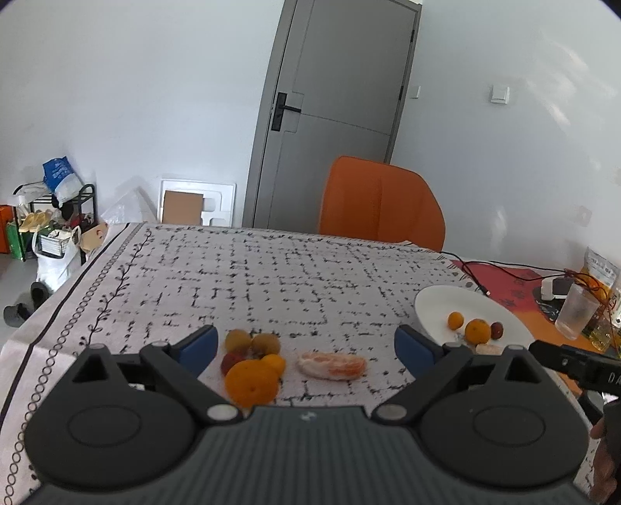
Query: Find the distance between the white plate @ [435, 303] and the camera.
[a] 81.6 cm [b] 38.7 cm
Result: b
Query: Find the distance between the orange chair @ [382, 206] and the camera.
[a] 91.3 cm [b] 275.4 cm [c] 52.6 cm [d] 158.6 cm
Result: a
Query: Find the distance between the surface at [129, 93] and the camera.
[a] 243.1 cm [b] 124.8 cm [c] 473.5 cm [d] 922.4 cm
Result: b
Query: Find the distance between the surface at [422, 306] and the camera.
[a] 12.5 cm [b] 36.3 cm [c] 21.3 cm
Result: b
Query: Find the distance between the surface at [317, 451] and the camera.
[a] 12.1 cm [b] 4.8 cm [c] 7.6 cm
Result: b
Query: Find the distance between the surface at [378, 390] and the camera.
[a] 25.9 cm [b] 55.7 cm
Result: a
